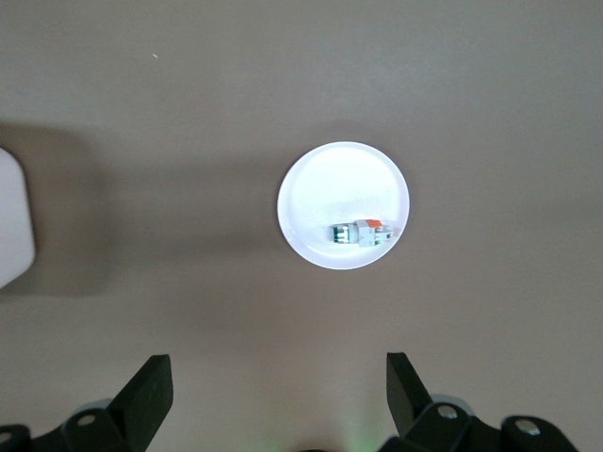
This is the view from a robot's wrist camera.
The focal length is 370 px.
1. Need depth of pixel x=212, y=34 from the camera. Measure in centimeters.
46.2 cm.
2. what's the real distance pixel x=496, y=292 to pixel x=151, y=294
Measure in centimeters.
53.8 cm.
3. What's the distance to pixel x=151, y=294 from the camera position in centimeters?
56.5 cm.
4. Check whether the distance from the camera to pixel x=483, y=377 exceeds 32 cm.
Yes.
